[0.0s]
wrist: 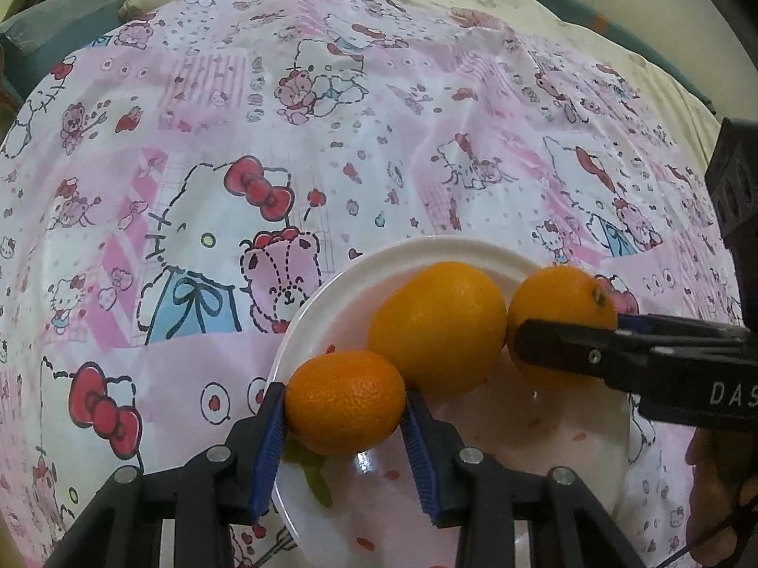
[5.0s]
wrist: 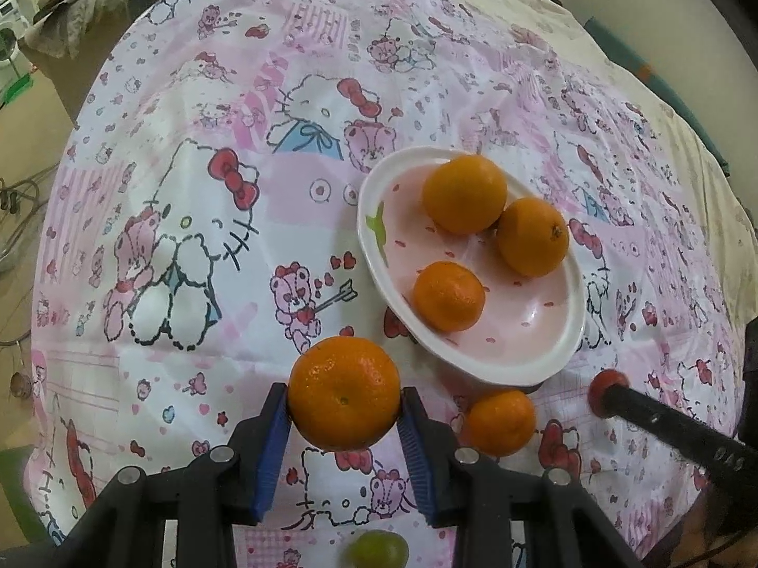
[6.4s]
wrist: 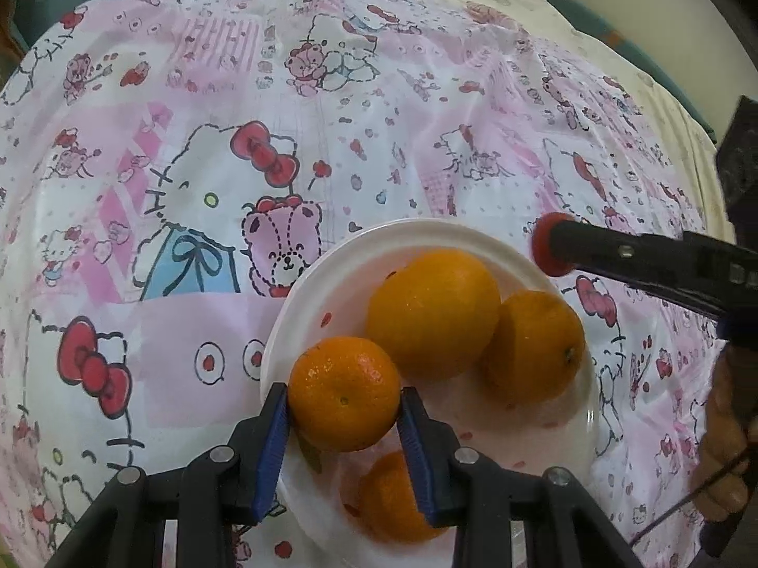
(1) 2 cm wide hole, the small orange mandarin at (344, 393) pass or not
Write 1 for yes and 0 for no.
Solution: 0
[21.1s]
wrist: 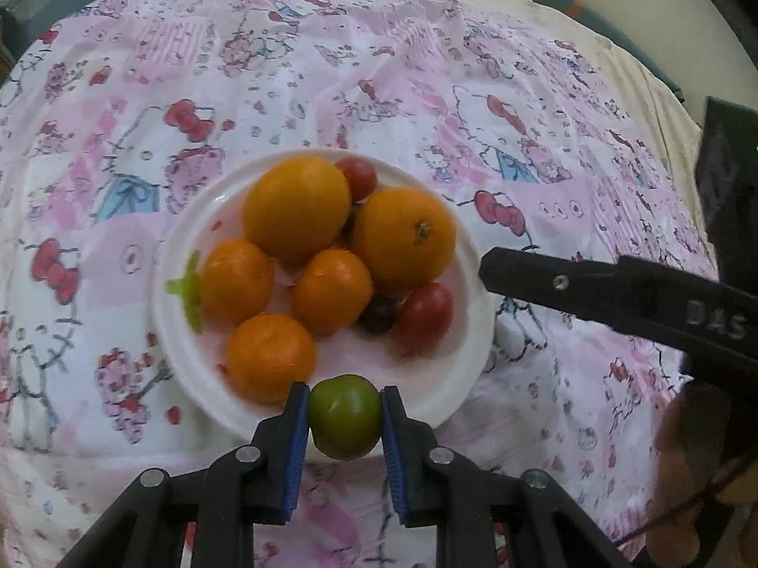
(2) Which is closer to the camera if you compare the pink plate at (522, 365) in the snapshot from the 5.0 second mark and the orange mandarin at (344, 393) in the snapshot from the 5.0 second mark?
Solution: The orange mandarin.
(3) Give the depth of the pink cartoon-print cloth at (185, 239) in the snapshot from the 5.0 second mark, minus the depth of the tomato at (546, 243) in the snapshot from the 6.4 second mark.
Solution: 3.2 cm.
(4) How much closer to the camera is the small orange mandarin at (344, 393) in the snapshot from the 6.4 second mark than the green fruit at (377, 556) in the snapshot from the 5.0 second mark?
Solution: 2.4 cm.
